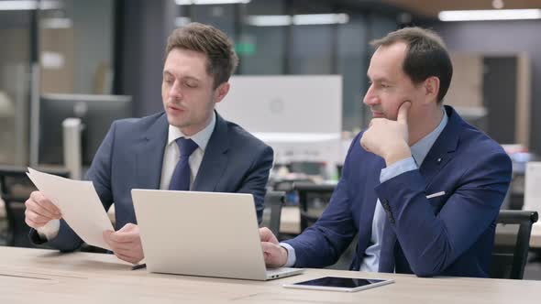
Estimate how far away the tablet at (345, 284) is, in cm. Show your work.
Endpoints: (284, 286), (393, 281)
Real size ≈ 26.1 cm
Apparent size = √((393 − 284)² + (286 − 281)²) = 109 px
Focal length ≈ 830 px
Distance = focal length × real size ÷ apparent size = 830 × 26.1 ÷ 109 = 198.7 cm
